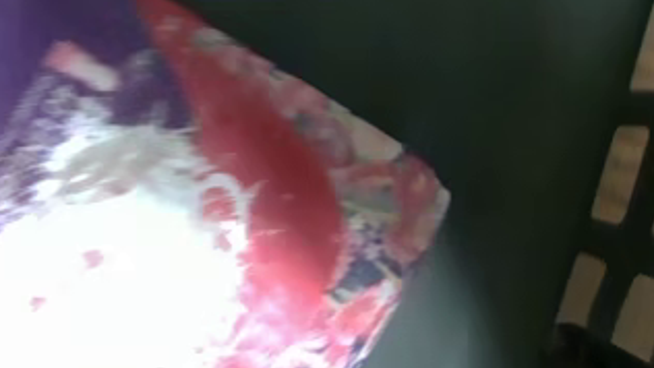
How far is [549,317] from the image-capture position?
212 millimetres

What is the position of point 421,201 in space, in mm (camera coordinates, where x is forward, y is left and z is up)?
(158, -20, -4)

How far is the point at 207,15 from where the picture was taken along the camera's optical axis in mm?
196

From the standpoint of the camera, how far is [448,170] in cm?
20.8

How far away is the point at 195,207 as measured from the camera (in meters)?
0.15

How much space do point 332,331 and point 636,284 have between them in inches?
3.52

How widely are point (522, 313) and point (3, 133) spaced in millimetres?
154

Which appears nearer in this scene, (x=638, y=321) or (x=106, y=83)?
(x=106, y=83)

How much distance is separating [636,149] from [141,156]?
0.453ft

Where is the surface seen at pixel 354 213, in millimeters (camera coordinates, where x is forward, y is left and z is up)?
(154, -5, -6)

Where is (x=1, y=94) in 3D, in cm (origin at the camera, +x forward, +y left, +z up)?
(14.1, 7.3, 2.0)

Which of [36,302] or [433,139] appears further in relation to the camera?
[433,139]

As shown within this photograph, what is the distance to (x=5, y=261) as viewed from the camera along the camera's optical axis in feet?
0.47

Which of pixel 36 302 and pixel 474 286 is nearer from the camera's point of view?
pixel 36 302

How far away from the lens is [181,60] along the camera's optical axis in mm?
147

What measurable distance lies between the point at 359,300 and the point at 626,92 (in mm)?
109

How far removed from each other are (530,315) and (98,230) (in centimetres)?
13.1

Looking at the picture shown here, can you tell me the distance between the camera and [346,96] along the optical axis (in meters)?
0.20

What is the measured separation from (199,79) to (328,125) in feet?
0.10

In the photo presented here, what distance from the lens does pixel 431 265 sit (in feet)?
0.68

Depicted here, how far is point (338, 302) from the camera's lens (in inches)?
6.09
